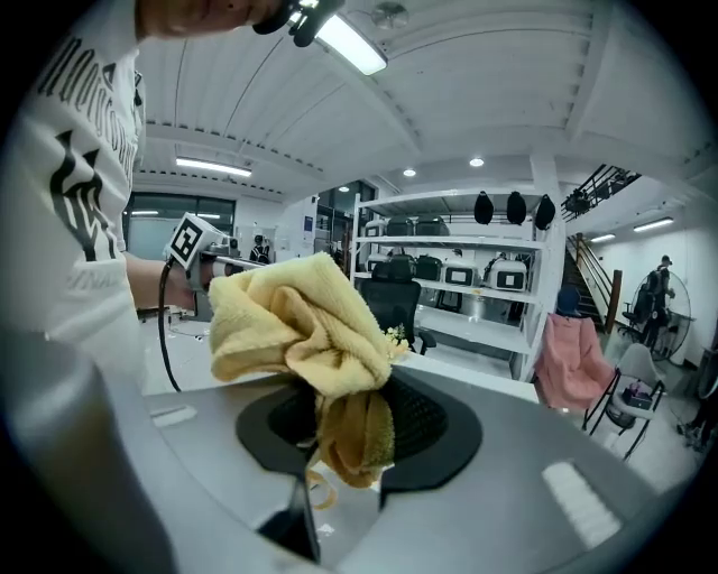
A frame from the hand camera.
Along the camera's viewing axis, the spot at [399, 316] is 1.4 m out.
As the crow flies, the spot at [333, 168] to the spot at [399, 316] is 3.1 m.
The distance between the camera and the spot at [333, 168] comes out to 2.9 m.
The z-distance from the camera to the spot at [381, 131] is 1.8 m.
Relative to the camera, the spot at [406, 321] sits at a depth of 1.4 m.
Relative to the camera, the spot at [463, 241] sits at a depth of 1.3 m.
